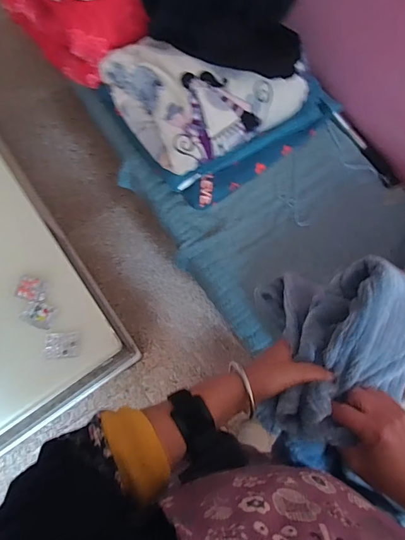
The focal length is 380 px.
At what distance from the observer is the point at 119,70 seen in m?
0.953

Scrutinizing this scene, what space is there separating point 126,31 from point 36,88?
2.820 ft

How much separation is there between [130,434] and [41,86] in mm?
1716

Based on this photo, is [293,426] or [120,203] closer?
[293,426]

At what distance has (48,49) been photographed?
3.651ft

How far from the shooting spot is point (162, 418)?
386 millimetres

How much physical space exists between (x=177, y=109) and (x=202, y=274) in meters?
0.418

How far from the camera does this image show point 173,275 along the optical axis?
1368 mm

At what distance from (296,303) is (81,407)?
0.964 m

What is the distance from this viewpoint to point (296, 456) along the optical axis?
1.672ft

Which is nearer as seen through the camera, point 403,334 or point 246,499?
point 246,499

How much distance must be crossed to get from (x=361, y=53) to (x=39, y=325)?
1.045 m

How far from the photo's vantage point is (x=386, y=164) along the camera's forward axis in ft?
3.523

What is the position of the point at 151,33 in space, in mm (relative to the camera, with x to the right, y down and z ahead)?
(-132, -609, 981)

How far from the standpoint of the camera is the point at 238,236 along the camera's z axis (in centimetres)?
103.0

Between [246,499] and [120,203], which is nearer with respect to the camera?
[246,499]

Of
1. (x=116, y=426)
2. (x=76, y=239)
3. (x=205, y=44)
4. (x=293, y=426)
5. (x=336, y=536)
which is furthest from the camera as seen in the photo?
(x=76, y=239)

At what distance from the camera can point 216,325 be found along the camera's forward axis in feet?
4.286

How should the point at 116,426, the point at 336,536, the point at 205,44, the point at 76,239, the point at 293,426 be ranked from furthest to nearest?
the point at 76,239, the point at 205,44, the point at 293,426, the point at 116,426, the point at 336,536

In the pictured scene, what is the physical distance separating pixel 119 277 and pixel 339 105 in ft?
2.926

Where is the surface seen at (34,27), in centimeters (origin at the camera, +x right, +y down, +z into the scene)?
(-49.0, -70.7, 111.2)

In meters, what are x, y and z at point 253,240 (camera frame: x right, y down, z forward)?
(0.138, -0.079, 1.024)

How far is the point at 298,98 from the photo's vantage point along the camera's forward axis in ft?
3.262
